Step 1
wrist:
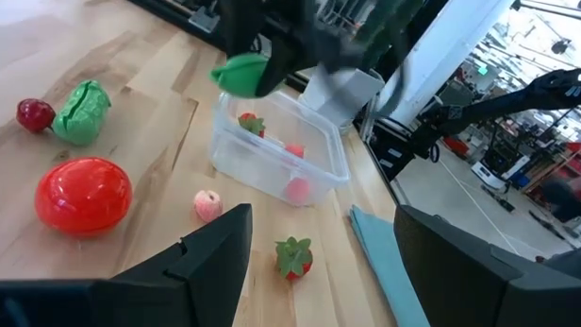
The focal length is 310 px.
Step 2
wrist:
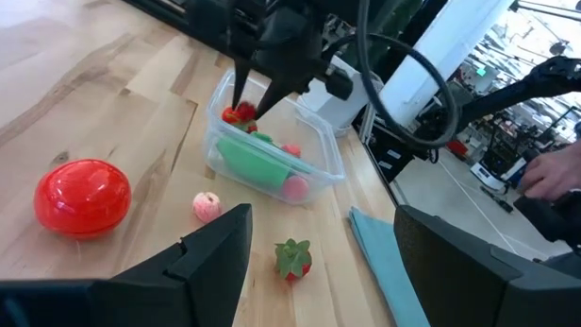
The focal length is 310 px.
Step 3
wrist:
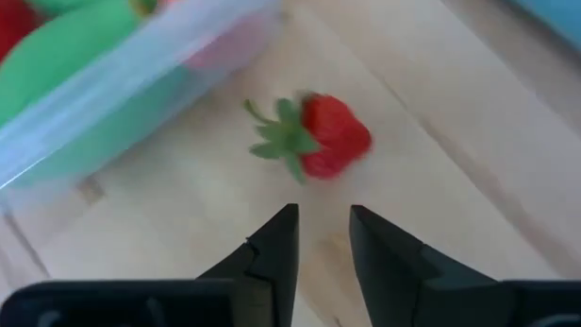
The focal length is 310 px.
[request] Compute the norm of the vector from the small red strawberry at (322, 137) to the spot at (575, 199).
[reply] 5.0 inches
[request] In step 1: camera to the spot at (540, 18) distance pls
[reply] It's 145.8 inches away.
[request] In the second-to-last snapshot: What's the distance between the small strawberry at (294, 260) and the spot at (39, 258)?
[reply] ~7.3 inches
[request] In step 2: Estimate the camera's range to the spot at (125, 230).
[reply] Roughly 9.4 inches.
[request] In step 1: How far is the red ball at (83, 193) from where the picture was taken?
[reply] Roughly 7.7 inches from the viewpoint.
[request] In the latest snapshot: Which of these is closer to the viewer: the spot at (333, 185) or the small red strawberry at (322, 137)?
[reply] The small red strawberry at (322, 137) is closer to the camera.
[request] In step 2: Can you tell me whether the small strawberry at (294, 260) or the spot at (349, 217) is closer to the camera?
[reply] Looks like the small strawberry at (294, 260).
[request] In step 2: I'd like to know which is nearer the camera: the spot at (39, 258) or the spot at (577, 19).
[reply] The spot at (39, 258) is in front.
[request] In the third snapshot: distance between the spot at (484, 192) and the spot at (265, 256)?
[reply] It comes to 5.0 inches.
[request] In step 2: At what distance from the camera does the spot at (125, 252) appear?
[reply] Approximately 8.9 inches.
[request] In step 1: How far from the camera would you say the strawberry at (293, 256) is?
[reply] Roughly 11.2 inches from the viewpoint.
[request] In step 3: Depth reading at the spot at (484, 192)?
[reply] 5.7 inches, roughly.
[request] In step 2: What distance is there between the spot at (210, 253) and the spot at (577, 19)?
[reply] Best guess: 204.6 inches.
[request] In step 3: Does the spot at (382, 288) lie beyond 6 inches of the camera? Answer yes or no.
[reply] No
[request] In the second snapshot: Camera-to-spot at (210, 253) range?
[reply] I'd say 2.7 inches.
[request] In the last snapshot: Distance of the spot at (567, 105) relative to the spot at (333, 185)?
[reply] roughly 4.8 inches
